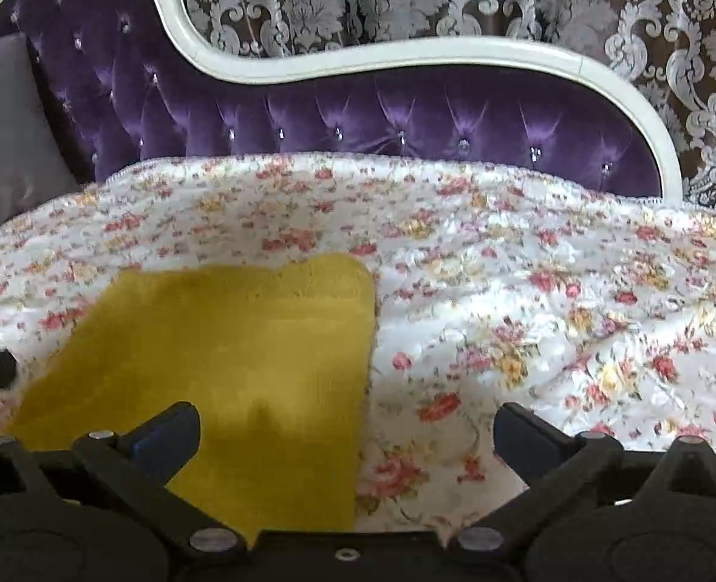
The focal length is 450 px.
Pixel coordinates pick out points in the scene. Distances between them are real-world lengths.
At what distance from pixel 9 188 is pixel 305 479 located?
2.162 feet

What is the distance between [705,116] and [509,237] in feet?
1.236

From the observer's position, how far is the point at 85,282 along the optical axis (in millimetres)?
380

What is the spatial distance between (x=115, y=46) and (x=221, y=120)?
0.873 ft

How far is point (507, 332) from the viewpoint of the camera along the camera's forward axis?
11.77 inches

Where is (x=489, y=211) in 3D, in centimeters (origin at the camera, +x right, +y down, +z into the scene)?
(13.7, -8.3, 45.3)

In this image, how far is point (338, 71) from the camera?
0.606 m

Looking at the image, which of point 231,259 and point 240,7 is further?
point 240,7

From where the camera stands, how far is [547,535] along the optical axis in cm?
5.3

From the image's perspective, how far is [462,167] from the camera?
0.543 meters

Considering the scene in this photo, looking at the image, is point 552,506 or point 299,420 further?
point 299,420

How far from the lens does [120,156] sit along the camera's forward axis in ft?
2.378

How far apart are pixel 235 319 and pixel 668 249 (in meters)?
0.445

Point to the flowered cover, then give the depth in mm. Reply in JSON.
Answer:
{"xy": [557, 318], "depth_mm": 318}

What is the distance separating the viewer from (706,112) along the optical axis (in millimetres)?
437

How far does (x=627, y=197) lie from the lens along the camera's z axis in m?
0.509

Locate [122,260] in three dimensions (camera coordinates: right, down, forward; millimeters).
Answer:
(-238, -31, 416)

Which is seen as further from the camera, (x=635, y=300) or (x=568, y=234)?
(x=568, y=234)
